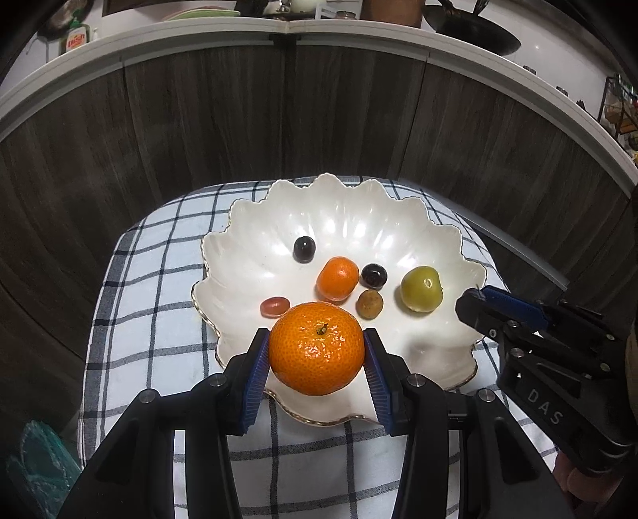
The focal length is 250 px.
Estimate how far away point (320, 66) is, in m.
0.462
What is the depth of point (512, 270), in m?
0.507
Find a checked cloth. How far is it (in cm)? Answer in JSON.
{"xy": [160, 288], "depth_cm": 24.8}
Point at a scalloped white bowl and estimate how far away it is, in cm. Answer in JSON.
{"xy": [343, 208], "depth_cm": 30.8}
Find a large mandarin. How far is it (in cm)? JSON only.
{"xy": [317, 353], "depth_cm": 9.4}
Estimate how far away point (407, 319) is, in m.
0.245
